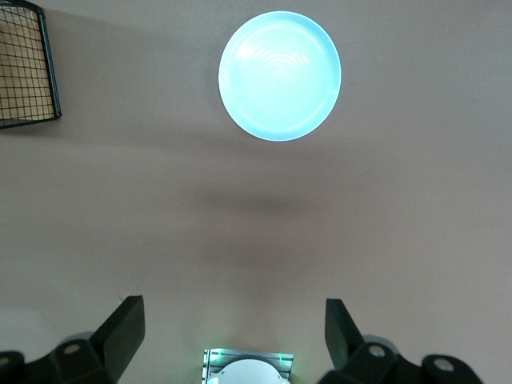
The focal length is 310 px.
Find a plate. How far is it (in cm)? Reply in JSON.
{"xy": [280, 68], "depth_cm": 47.8}
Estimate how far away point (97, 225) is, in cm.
56.2
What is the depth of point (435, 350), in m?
0.682
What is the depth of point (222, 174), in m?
0.535
